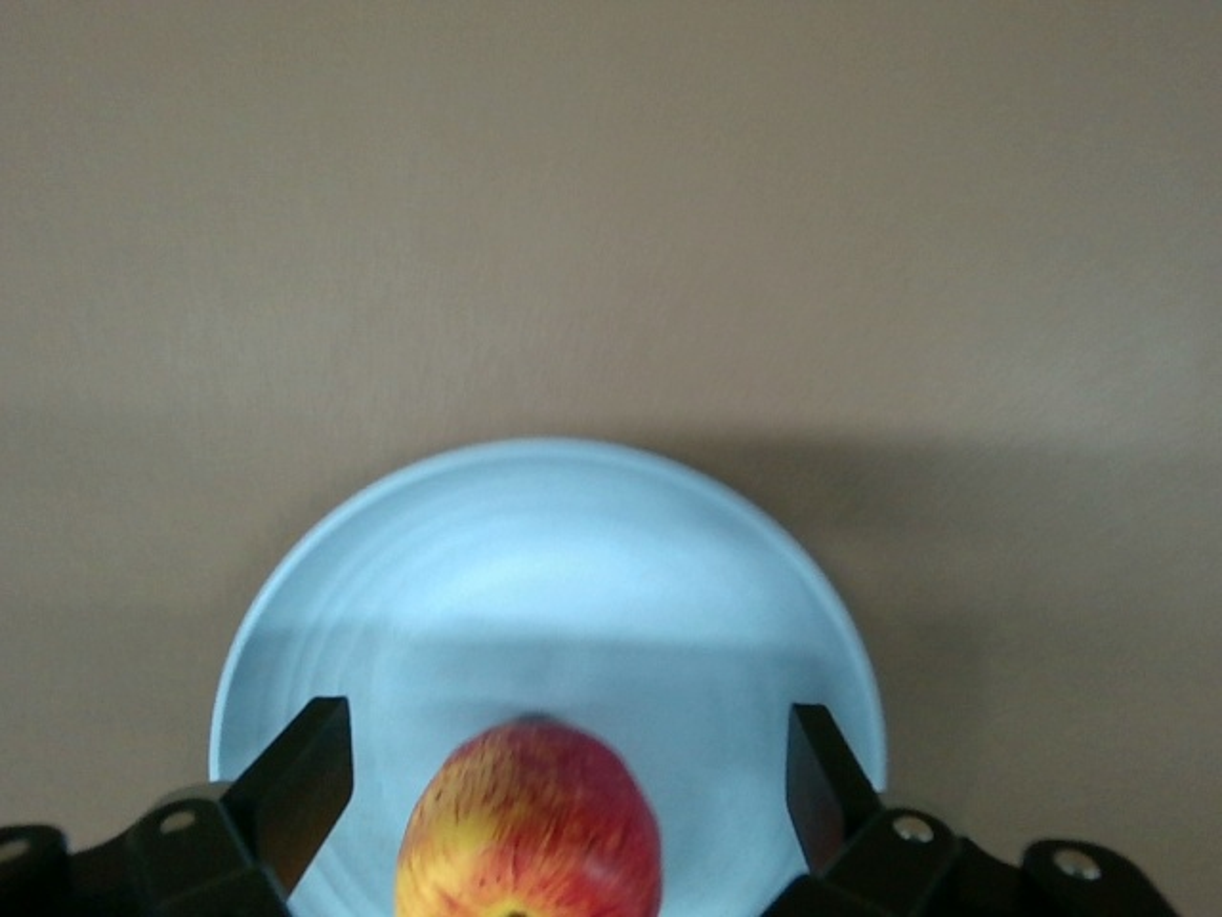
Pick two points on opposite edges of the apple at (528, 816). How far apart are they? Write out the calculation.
Real size ~ 6.7 cm
Endpoints: (411, 816), (653, 816)
Apparent size = 653 - 411 = 242 px
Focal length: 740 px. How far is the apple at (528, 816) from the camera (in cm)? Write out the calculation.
Depth = focal length * real size / apparent size = 740 * 6.7 / 242 = 20.5 cm
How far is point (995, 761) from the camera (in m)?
0.246
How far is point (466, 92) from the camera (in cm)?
23.4
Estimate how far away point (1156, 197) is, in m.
0.236
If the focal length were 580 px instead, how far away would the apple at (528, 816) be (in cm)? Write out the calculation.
Depth = focal length * real size / apparent size = 580 * 6.7 / 242 = 16.1 cm
